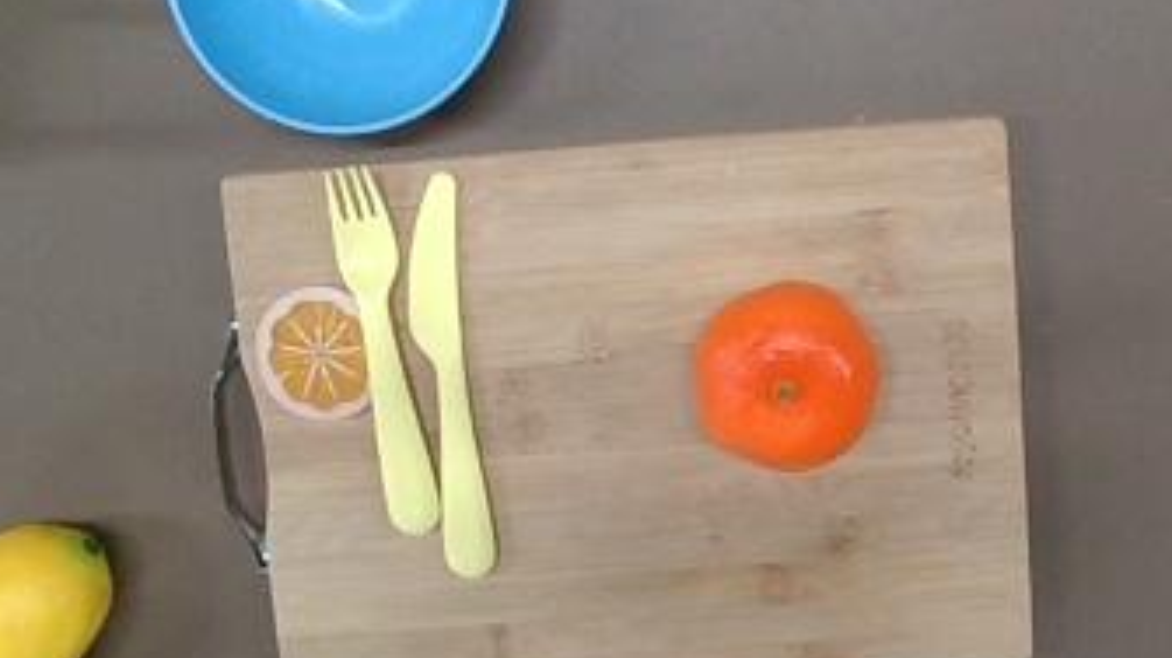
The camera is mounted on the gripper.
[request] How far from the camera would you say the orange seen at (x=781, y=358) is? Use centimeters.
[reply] I'd estimate 51 centimeters.
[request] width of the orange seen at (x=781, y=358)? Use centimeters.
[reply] Something like 7 centimeters.
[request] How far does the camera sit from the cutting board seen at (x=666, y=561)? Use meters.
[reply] The camera is 0.58 meters from the cutting board seen at (x=666, y=561).
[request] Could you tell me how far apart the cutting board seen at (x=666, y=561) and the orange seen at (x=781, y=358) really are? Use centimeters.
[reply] I'd say 13 centimeters.
